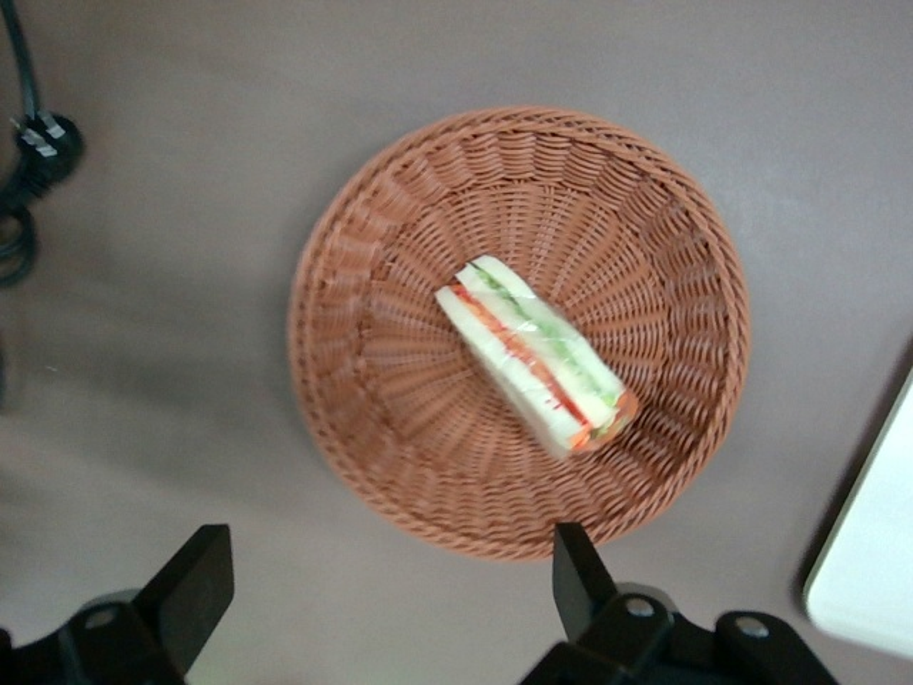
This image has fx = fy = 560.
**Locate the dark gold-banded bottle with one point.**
This photo doesn't show any dark gold-banded bottle.

**Can you see the basket? Write 1 for yes and 0 for no.**
1

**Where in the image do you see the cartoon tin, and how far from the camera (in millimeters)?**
This photo doesn't show any cartoon tin.

